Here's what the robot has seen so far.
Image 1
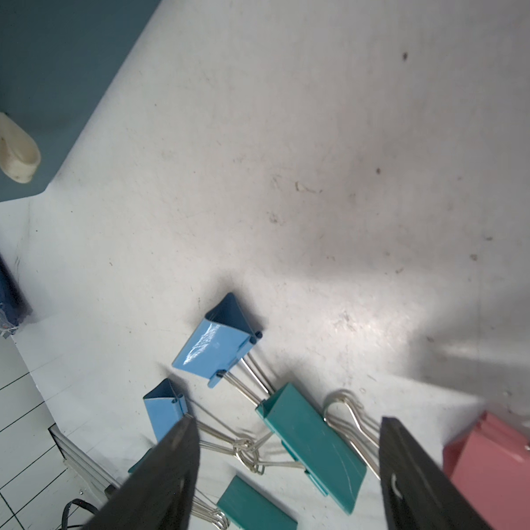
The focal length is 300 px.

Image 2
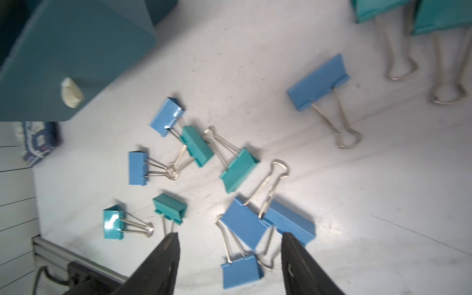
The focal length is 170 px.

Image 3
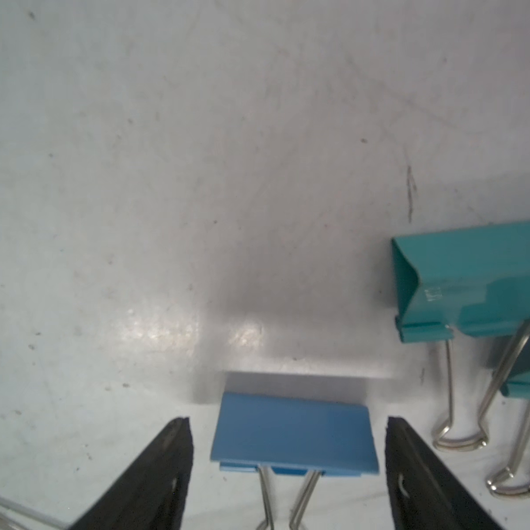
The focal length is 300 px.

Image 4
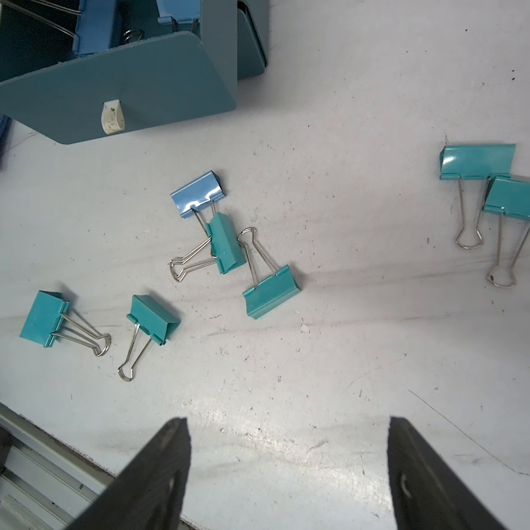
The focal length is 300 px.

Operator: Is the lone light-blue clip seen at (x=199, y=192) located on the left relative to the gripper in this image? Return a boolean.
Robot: True
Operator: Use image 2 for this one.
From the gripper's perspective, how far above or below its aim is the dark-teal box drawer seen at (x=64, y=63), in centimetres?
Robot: 8.5 cm up.
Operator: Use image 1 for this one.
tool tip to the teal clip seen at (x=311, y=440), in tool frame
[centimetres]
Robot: 0.9 cm right, then 3.0 cm down, then 1.9 cm forward.
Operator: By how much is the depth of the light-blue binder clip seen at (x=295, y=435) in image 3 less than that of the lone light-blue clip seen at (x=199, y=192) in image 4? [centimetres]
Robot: 21.4 cm.
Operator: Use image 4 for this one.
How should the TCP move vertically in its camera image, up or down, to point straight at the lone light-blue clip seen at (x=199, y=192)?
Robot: Up.
